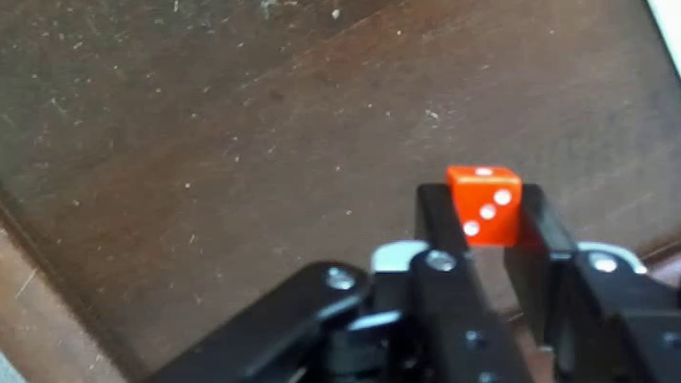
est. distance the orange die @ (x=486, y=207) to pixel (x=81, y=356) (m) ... 0.271
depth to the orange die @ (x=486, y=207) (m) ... 0.160
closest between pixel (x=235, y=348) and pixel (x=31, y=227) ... pixel (x=235, y=348)
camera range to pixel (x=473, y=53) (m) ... 0.320
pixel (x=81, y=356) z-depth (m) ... 0.361
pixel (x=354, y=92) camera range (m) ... 0.327
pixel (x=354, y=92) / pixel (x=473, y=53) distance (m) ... 0.057
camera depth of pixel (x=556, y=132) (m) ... 0.336
